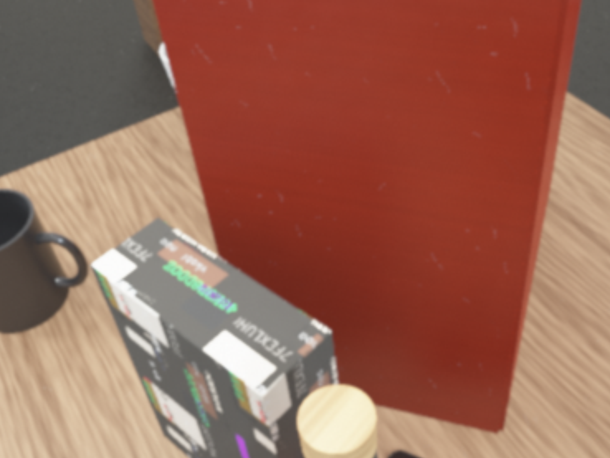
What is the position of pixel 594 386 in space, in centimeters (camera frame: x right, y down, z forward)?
(24.0, 13.0, 64.0)

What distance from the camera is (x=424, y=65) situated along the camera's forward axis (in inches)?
15.95

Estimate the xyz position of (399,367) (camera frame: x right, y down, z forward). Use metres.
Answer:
(0.073, 0.107, 0.600)

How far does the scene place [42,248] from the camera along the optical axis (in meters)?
0.720

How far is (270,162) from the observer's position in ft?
1.617

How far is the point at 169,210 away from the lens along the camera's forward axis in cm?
84.8

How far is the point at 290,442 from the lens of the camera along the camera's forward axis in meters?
0.470

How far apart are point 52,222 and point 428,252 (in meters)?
0.498

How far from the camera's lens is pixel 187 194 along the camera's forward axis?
2.837ft

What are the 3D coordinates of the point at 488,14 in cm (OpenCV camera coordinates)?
(8.8, -10.3, 37.3)

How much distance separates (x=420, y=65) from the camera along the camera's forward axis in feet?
1.332

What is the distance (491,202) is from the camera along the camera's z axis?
45.4 cm

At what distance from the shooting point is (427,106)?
16.63 inches

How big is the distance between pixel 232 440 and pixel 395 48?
0.272m
